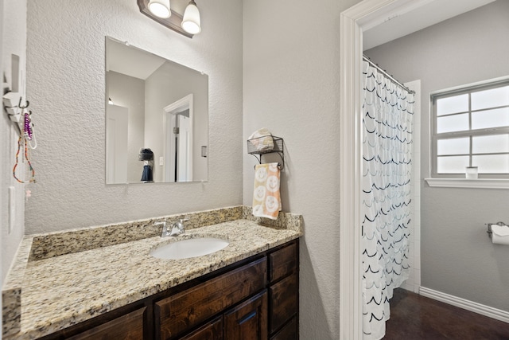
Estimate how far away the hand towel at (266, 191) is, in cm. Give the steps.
Endpoints: (267, 163), (267, 218)
Real size ≈ 37.8 cm
Apparent size = 218 - 163 = 55 px
Focal length ≈ 220 px
Distance = focal length * real size / apparent size = 220 * 37.8 / 55 = 151.2 cm
